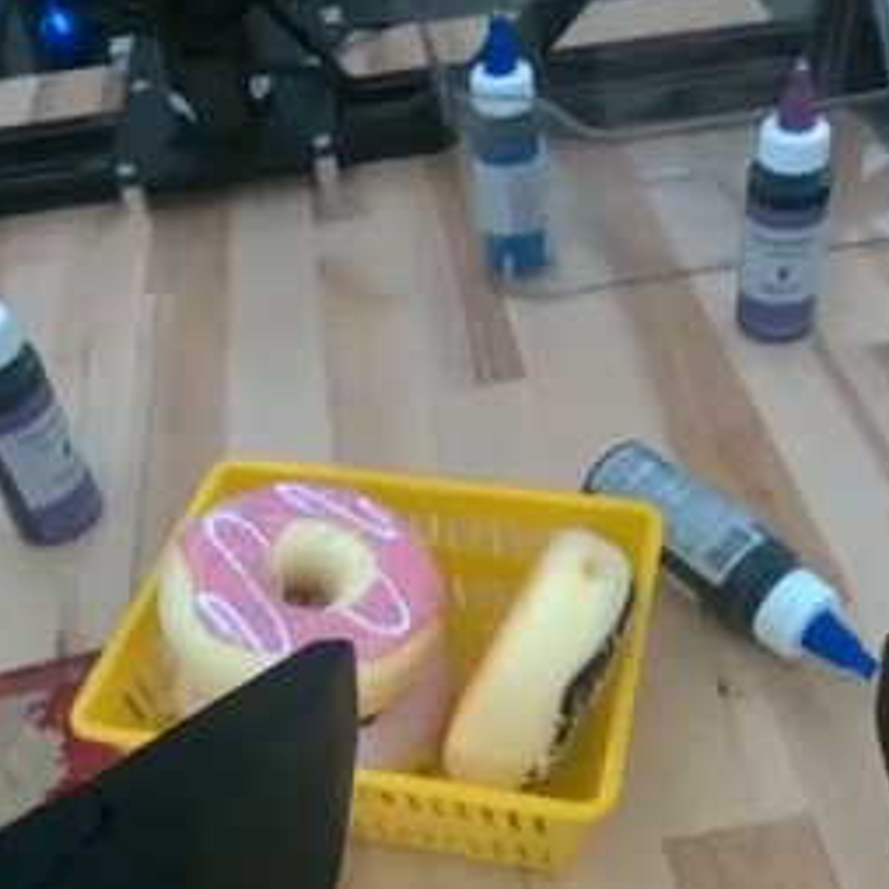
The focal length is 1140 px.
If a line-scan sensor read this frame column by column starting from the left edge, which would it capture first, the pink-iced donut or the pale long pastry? the pink-iced donut
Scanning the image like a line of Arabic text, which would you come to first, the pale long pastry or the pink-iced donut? the pale long pastry
